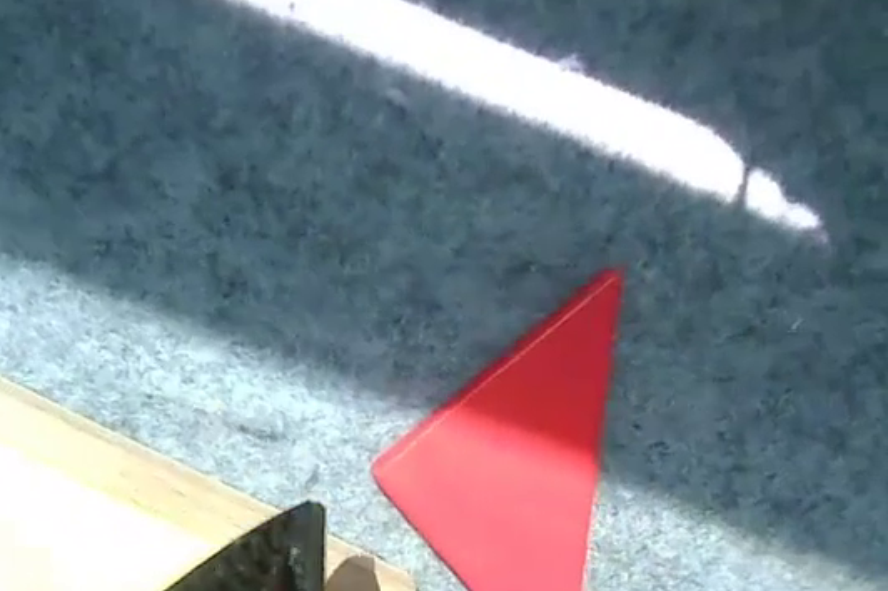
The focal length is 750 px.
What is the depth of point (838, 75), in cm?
16.2
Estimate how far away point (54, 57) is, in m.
0.160
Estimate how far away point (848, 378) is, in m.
0.170
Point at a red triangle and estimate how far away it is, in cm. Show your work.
Position in the image: (493, 476)
Opposite edges: (384, 453), (596, 481)
Size in the image = sqrt((596 - 384)**2 + (481 - 453)**2) = 214 px
Physical size ~ 4.6 cm
Distance from the camera = focal length * physical size / size in the image = 750 * 4.6 / 214 = 16.1 cm
